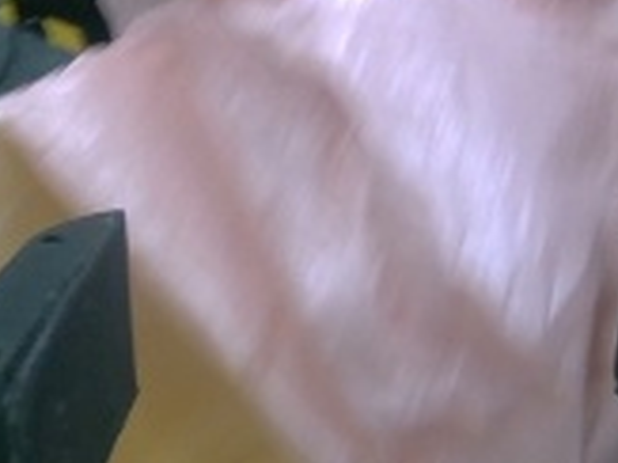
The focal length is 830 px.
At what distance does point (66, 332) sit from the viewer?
0.266 feet

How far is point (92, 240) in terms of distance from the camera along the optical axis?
0.307 ft

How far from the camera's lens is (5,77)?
1.548m

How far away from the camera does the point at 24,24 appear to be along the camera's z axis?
1631 mm
